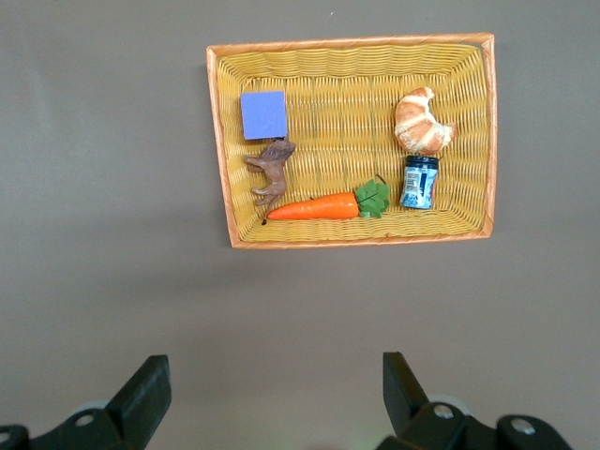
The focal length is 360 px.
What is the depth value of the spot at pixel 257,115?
~49.8 cm
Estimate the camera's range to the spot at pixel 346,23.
~53.9 cm
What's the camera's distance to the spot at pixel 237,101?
~53.9 cm
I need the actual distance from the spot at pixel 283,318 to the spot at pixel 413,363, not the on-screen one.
~24.3 cm
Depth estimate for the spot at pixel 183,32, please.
~53.9 cm
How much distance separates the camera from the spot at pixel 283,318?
~61.8 cm
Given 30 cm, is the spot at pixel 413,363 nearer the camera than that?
No
